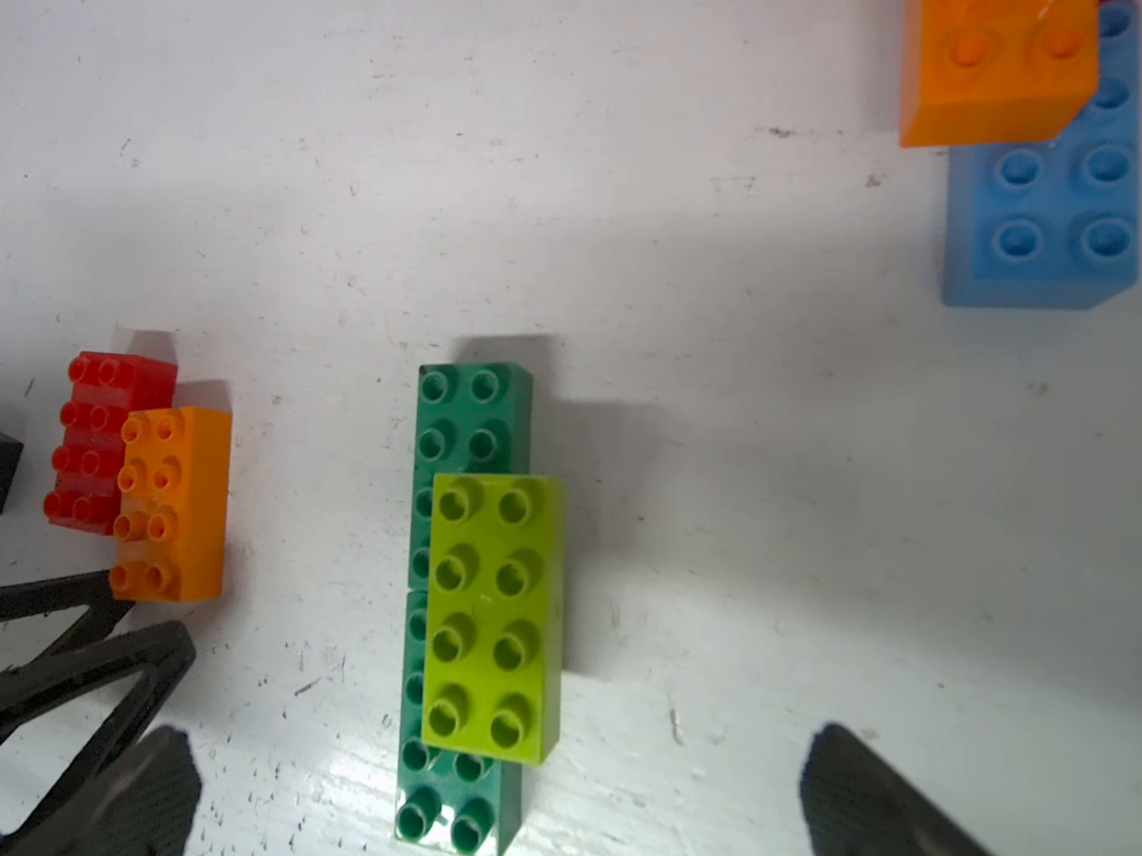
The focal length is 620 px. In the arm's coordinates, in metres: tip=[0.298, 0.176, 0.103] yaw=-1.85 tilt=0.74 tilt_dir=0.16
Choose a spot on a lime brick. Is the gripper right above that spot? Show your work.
Lime brick: pixel (493, 616)
Spot straight below the gripper: (615, 656)
Offset right in the picture ≈ -0.023 m
Offset up in the picture ≈ 0.013 m
Picture right, in the arm's axes = (cos(yaw), sin(yaw)) = (cos(-1.85), sin(-1.85)) = (-0.276, -0.961)
Picture up, in the arm's axes = (-sin(yaw), cos(yaw)) = (0.961, -0.276)
Move = offset right × picture right + offset up × picture up = -0.023 × (-0.276, -0.961) + 0.013 × (0.961, -0.276) = (0.019, 0.019) m
New position = tip + move = (0.298, 0.176) + (0.019, 0.019) = (0.317, 0.195) m
Length of the move = √(0.019² + 0.019²) = 0.027 m
Lined up (within 0.02 m)? 0.027 ≥ 0.02, so no
